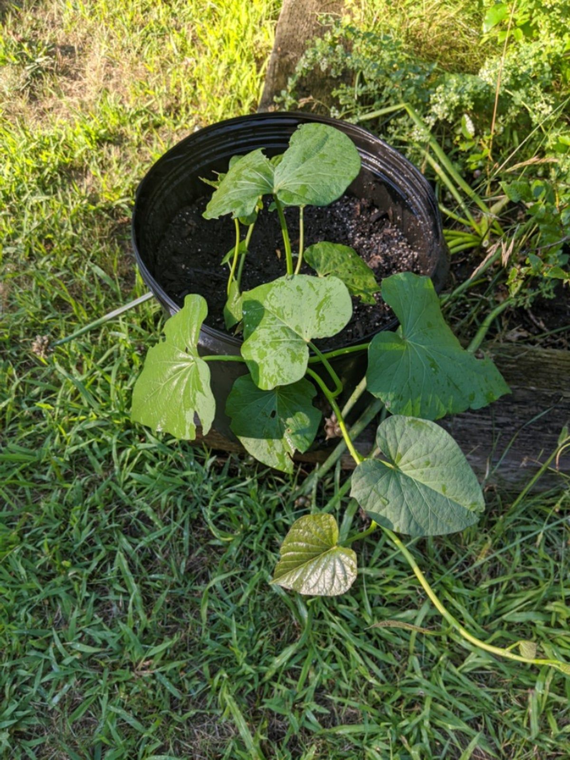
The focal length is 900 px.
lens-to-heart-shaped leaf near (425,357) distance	857 millimetres
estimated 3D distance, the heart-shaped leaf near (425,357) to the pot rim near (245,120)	371 millimetres
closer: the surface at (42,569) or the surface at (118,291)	the surface at (42,569)
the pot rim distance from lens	1029 millimetres
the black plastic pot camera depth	1052 millimetres
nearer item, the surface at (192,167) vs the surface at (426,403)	the surface at (426,403)
